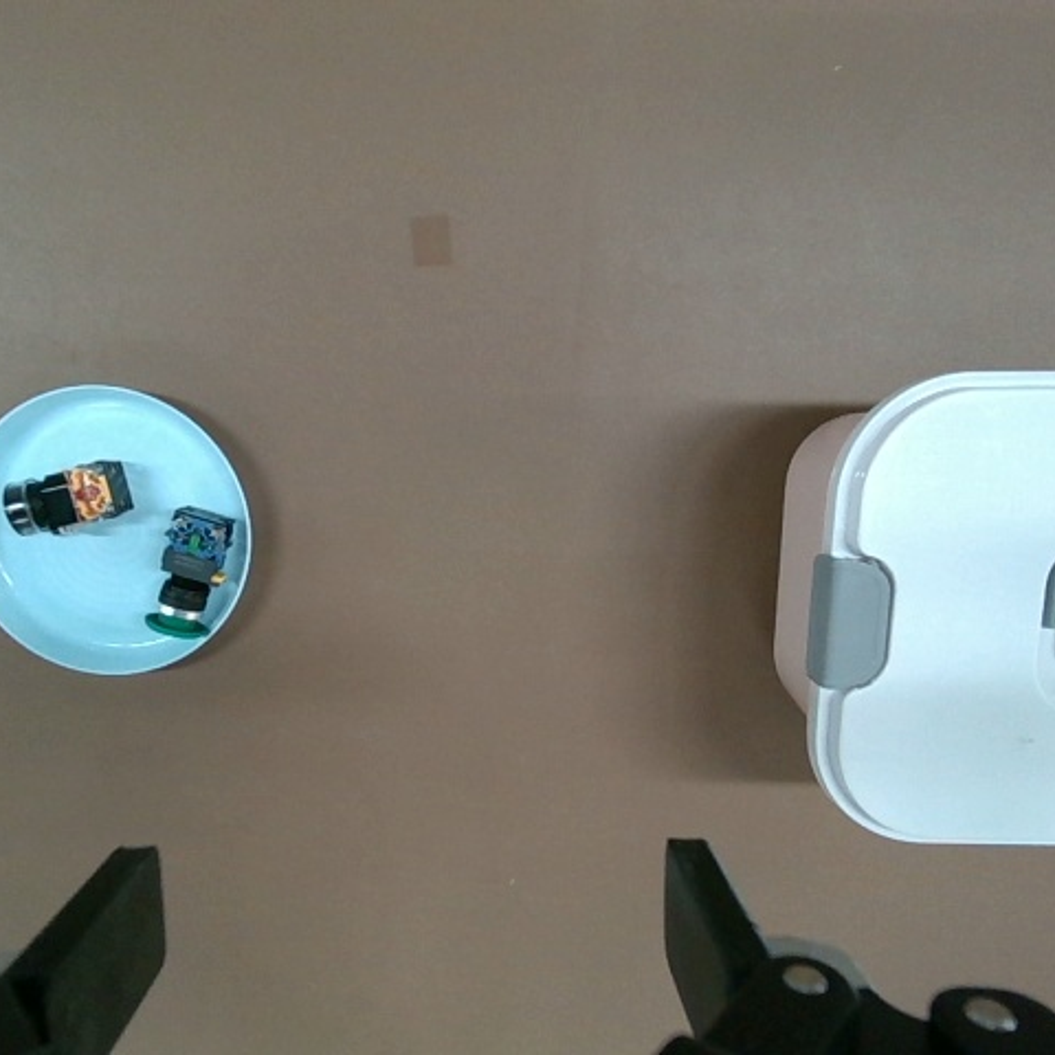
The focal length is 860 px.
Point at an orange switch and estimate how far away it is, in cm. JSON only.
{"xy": [71, 495], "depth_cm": 51.4}
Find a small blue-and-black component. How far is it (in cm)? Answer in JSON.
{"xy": [196, 565], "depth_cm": 52.4}
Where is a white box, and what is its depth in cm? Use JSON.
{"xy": [1018, 616], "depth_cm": 41.6}
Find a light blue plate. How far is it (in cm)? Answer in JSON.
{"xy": [47, 605], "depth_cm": 55.9}
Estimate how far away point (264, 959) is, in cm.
60.5
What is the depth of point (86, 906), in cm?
12.7
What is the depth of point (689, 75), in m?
0.511
